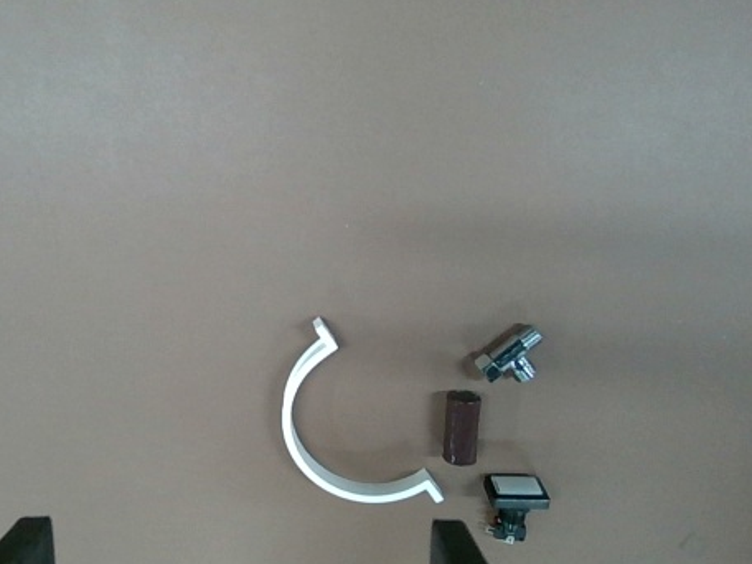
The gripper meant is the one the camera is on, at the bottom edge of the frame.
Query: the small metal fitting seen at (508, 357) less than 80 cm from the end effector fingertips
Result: Yes
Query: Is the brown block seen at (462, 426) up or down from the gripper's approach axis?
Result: Down
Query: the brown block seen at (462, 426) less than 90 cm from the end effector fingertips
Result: Yes
